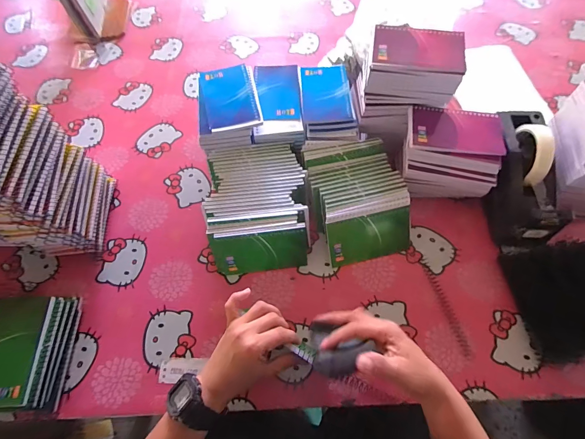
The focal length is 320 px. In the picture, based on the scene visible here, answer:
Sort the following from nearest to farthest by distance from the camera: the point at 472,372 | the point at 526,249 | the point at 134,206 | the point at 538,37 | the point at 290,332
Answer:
1. the point at 290,332
2. the point at 472,372
3. the point at 526,249
4. the point at 134,206
5. the point at 538,37

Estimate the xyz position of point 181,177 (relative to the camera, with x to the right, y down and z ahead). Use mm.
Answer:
(-203, -78, 590)

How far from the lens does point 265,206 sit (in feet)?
1.58

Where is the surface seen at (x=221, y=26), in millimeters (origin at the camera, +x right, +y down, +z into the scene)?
(-175, -473, 787)

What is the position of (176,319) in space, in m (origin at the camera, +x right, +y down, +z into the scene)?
(-0.175, 0.150, 0.482)

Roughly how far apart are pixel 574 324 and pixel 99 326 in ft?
2.23

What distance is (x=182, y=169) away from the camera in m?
0.60

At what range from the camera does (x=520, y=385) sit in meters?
0.43

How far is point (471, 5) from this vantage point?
783mm

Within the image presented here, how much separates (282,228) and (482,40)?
2.209ft

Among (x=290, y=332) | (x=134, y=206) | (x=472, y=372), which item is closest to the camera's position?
(x=290, y=332)

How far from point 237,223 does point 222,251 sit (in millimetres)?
52

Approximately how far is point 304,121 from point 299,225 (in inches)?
7.17

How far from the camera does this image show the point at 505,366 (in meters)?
0.44

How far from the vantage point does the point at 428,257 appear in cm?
51.0

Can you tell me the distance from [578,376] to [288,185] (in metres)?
0.47

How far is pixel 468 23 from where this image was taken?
75.0cm

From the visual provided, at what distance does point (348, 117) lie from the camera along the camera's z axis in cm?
52.8

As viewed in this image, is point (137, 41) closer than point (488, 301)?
No

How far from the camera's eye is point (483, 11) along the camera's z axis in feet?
2.57

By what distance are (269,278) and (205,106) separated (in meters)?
0.29

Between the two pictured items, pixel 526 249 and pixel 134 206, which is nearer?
pixel 526 249

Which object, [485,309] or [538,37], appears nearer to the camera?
[485,309]
